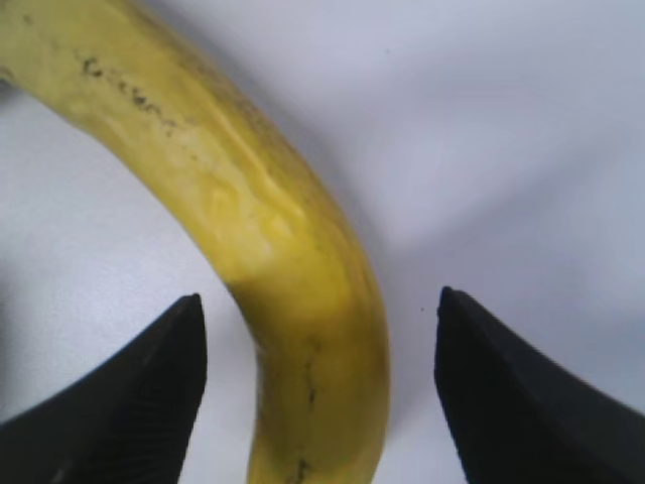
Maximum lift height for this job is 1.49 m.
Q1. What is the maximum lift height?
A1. 1.49 m

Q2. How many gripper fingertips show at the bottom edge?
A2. Two

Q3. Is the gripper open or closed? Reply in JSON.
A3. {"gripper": "open"}

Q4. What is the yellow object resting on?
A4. A white surface

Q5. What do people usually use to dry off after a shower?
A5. A towel

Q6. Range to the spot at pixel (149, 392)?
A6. Roughly 0.085m.

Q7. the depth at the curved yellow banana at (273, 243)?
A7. Roughly 0.108m.

